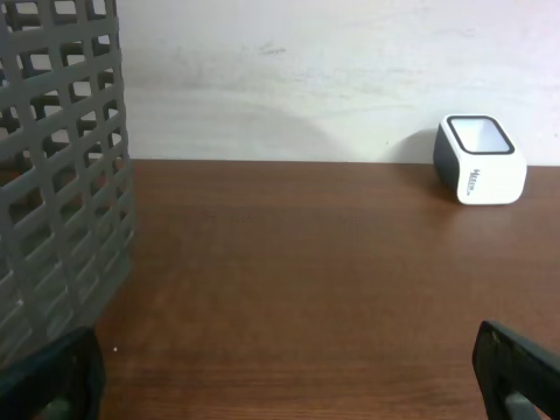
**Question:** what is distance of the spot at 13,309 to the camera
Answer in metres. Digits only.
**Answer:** 0.211

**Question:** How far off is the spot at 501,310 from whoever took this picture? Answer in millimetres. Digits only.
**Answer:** 339

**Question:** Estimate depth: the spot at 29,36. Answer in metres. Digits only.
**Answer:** 0.198

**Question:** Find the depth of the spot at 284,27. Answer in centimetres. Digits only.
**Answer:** 54.7

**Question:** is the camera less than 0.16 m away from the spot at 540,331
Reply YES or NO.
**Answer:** NO

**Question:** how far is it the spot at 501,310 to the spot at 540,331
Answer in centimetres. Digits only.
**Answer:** 3.4

